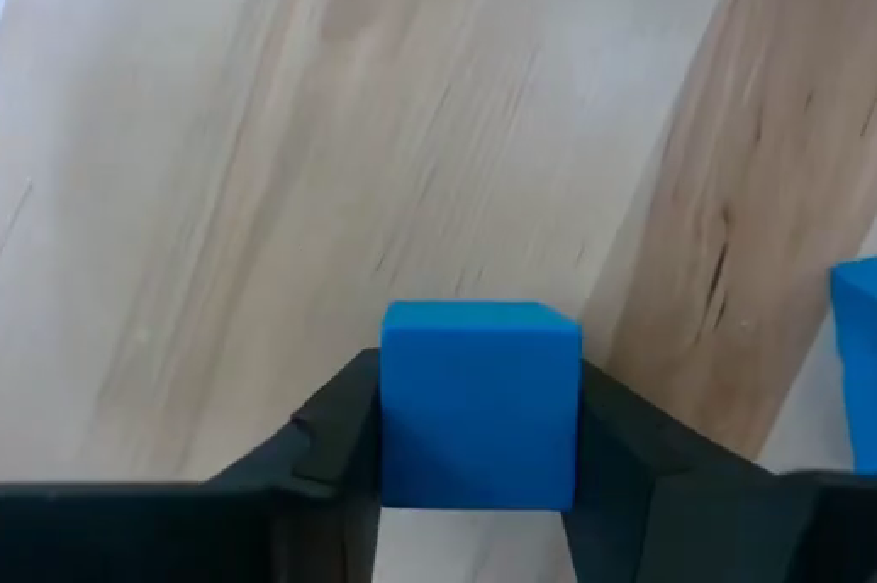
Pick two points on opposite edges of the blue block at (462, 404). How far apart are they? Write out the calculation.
Actual span ≈ 3.0 cm
Edges: (380, 403), (576, 407)
Span in the image = √((576 − 380)² + (407 − 403)²) = 196 px
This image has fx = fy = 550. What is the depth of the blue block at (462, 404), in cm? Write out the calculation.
Depth = focal length × actual span / span in the image = 550 × 3.0 / 196 = 8.4 cm
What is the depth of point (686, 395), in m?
0.109
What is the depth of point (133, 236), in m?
0.113
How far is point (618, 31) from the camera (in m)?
0.103
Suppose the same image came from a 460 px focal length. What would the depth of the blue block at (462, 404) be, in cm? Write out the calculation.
Depth = focal length × actual span / span in the image = 460 × 3.0 / 196 = 7.0 cm
